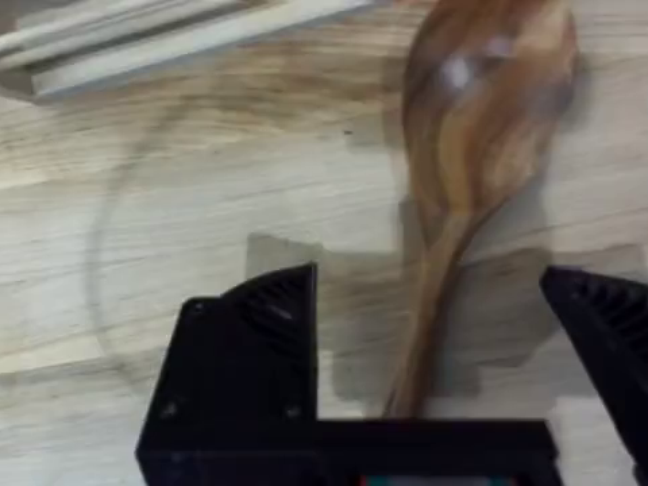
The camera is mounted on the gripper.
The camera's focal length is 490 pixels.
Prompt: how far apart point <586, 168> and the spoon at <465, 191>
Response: I get 58 millimetres.

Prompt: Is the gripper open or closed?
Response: It is open

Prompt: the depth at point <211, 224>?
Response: Close to 238 millimetres.

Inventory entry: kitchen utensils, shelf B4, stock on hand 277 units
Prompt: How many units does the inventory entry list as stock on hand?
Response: 277 units

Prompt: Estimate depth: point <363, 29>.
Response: 225 millimetres, roughly.

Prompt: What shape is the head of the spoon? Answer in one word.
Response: Oval

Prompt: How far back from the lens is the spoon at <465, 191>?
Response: I'd say 213 millimetres.

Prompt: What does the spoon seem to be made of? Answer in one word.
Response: Wood

